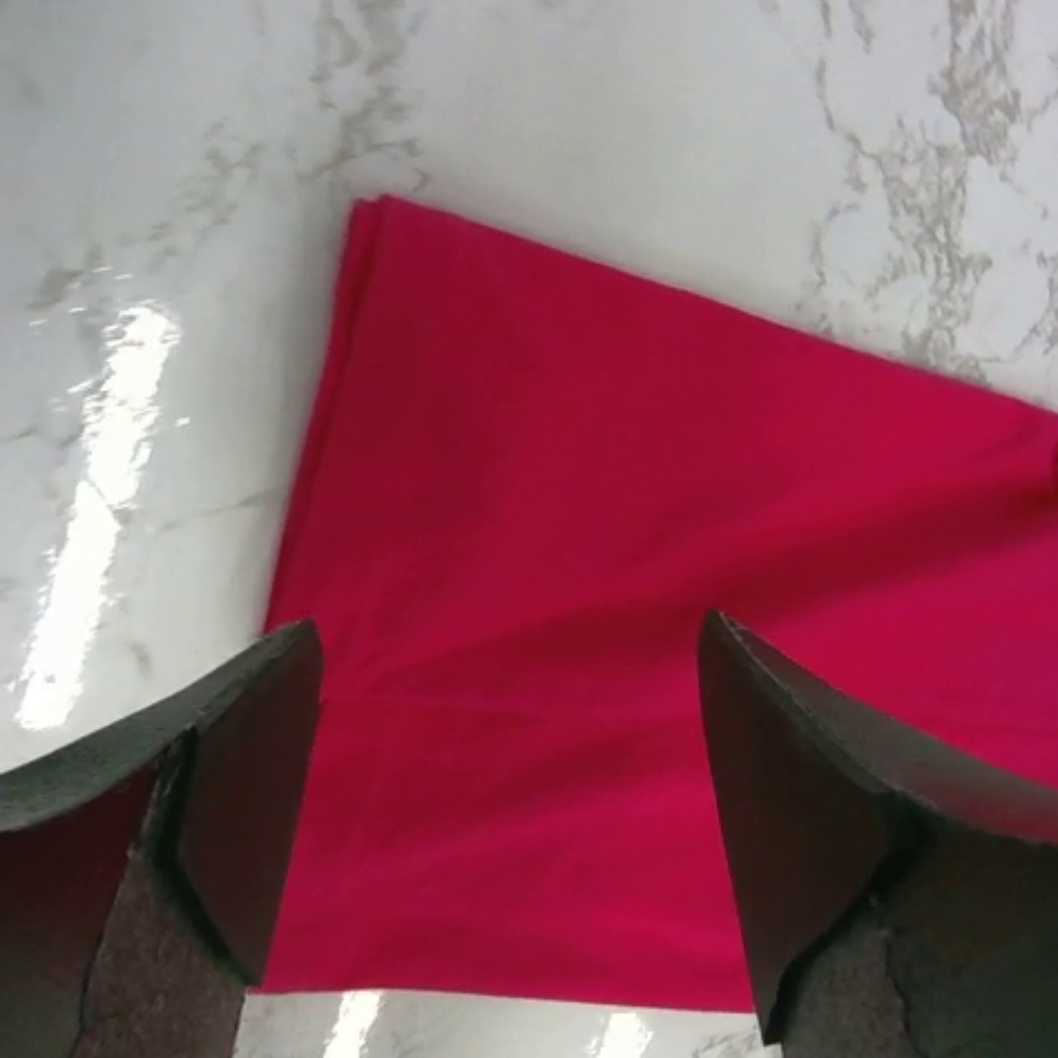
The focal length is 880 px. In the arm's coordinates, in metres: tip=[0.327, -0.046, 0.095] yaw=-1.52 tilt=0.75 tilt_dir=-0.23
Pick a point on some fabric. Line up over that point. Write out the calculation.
Fabric: pixel (570, 454)
Going straight down, the gripper lands at: (432, 560)
Offset right in the picture ≈ 0.035 m
Offset up in the picture ≈ 0.026 m
Picture right, in the arm's axes = (cos(yaw), sin(yaw)) = (cos(-1.52), sin(-1.52)) = (0.051, -0.999)
Picture up, in the arm's axes = (-sin(yaw), cos(yaw)) = (0.999, 0.051)
Move = offset right * picture right + offset up * picture up = 0.035 * (0.051, -0.999) + 0.026 * (0.999, 0.051) = (0.028, -0.034) m
Goal = tip + move = (0.327, -0.046) + (0.028, -0.034) = (0.355, -0.080) m
Distance to move = sqrt(0.028^2 + (-0.034)^2) = 0.044 m
Lined up before the move (within 0.02 m)? 0.044 >= 0.02, so no
